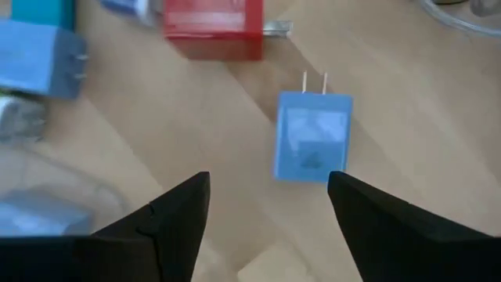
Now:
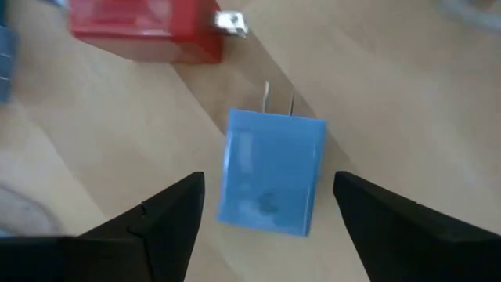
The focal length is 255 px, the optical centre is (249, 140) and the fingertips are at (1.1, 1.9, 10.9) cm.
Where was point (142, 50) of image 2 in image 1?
[212, 48]
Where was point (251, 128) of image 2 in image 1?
[297, 105]
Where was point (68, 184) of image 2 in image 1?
[131, 164]
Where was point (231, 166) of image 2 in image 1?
[284, 135]
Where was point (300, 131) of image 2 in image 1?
[335, 103]
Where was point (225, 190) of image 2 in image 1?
[280, 152]
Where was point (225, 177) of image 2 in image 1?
[279, 143]
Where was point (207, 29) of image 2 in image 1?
[261, 33]
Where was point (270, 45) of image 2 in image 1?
[302, 45]
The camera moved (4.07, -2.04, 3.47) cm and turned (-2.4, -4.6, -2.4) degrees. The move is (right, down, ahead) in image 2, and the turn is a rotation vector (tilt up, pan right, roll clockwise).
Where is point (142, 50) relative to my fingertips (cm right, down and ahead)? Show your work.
Same point in image 1: (212, 48)
Lens distortion: small
With the camera's turn undone = (212, 48) rotated by (2.4, 4.6, 2.4) degrees = (236, 35)
Parallax in x = 236 - 142 = 94 px
Pixels from centre = 236 - 249 = -13 px
Depth = (focal length · move right - pixels from centre · move ahead) / parallax = (255 · 4.07 - (-13) · 3.47) / 94 = (1037.85 - (-45.11)) / 94 = 1082.96 / 94 = 11.5 cm
Right of the camera = (x - centre x) · depth / focal length = (142 - 249) · 11.5 / 255 = -4.8 cm
Down from the camera = (y - centre y) · depth / focal length = (50 - 140) · 11.5 / 255 = -4.1 cm
Offset = (right, down, depth) - fingertips = (-4.8, -4.1, 11.5) - (1.1, 1.9, 10.9) = (-5.9, -6.0, 0.6) cm
Between the fingers? no
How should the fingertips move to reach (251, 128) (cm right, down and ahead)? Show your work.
Same point in image 1: (297, 105)
Lens distortion: small
With the camera's turn undone = (297, 105) rotated by (2.4, 4.6, 2.4) degrees = (321, 96)
Parallax in x = 321 - 251 = 70 px
Pixels from centre = 321 - 249 = 72 px
Depth = (focal length · move right - pixels from centre · move ahead) / parallax = (255 · 4.07 - 72 · 3.47) / 70 = (1037.85 - 249.84) / 70 = 788.01 / 70 = 11.3 cm
Right of the camera = (x - centre x) · depth / focal length = (251 - 249) · 11.3 / 255 = 0.1 cm
Down from the camera = (y - centre y) · depth / focal length = (128 - 140) · 11.3 / 255 = -0.5 cm
Offset = (right, down, depth) - fingertips = (0.1, -0.5, 11.3) - (1.1, 1.9, 10.9) = (-1.0, -2.4, 0.4) cm
Between the fingers? no
